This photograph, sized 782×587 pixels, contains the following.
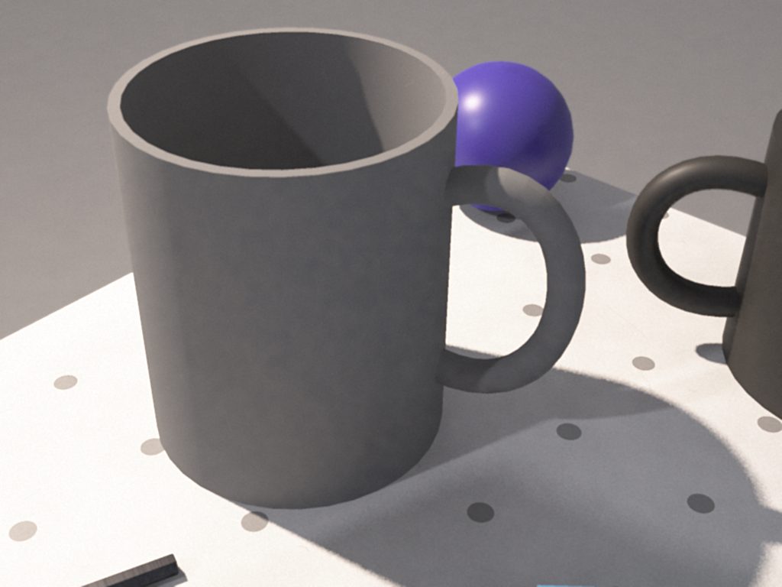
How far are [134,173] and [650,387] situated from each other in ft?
0.570

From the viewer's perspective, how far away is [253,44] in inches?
11.67

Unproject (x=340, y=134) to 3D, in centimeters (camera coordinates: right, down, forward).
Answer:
(-1.5, -4.7, 31.3)

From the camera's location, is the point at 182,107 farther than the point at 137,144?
Yes

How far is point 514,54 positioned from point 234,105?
106.03 inches

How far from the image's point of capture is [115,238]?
83.39 inches

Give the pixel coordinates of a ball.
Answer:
[512, 122]

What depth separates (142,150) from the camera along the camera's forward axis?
0.780 feet

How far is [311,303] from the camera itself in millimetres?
249

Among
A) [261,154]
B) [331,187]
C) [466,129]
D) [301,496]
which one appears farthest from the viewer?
[466,129]

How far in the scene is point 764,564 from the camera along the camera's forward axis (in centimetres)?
27.4

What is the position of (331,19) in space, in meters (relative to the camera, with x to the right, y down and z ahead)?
(-0.173, -0.800, 3.101)

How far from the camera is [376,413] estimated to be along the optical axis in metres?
0.277

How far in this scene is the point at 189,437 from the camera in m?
0.285

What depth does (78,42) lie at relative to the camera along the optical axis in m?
2.938

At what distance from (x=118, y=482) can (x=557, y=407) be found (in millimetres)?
130

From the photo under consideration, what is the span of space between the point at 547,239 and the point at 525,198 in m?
0.012

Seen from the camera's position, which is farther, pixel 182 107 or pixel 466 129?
pixel 466 129
